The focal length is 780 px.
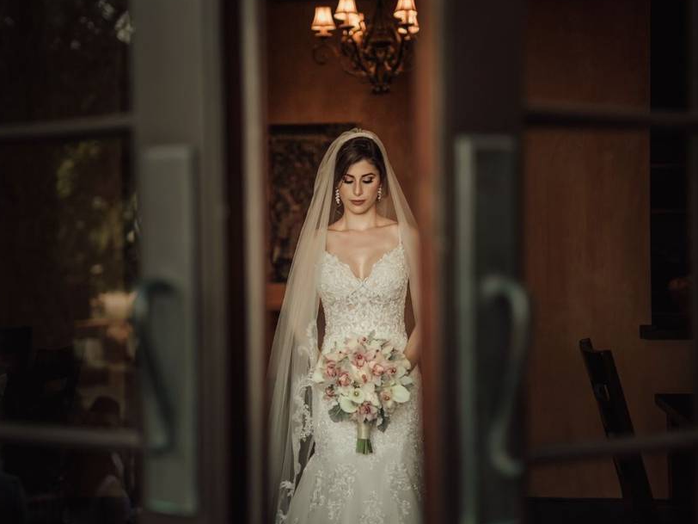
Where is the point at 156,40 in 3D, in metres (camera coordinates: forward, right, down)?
(1.22, -0.30, -0.34)

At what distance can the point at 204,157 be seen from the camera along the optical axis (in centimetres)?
119

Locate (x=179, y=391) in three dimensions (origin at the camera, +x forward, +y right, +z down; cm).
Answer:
(119, -26, 20)

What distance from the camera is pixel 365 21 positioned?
4.17 m

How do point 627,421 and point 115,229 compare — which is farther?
point 627,421

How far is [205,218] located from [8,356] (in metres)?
0.75

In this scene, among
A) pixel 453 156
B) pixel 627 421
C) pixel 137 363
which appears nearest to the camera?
pixel 453 156

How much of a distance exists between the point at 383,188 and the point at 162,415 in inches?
99.0

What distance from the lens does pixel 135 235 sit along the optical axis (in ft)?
4.97

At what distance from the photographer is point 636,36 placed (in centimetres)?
442

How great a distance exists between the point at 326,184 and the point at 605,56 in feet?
6.47

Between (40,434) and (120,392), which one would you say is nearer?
(40,434)

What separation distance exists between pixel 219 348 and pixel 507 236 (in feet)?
1.53

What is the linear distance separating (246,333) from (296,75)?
431 centimetres

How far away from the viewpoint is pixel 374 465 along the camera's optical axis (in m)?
3.12

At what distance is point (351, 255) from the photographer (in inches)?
137

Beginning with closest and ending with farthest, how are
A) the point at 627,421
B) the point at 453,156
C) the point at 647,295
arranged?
the point at 453,156 < the point at 627,421 < the point at 647,295

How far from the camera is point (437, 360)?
1.16 meters

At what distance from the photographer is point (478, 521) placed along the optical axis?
1138mm

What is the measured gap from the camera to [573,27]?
4.42 metres

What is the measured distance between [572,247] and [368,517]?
2127mm

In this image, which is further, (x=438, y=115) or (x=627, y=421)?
(x=627, y=421)

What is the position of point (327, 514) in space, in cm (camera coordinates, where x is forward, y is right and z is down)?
(307, -8, 99)
